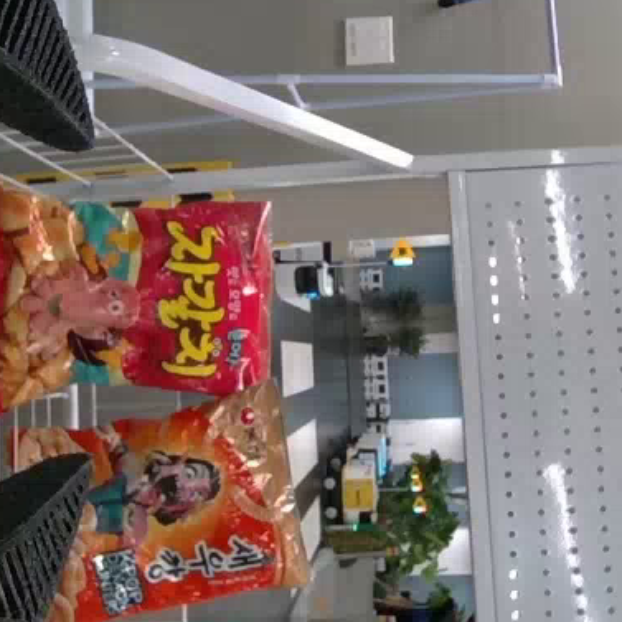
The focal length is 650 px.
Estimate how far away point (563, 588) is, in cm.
52.0
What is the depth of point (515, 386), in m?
0.54
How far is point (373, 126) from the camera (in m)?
1.58
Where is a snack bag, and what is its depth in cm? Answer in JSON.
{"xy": [190, 517], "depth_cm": 49.9}
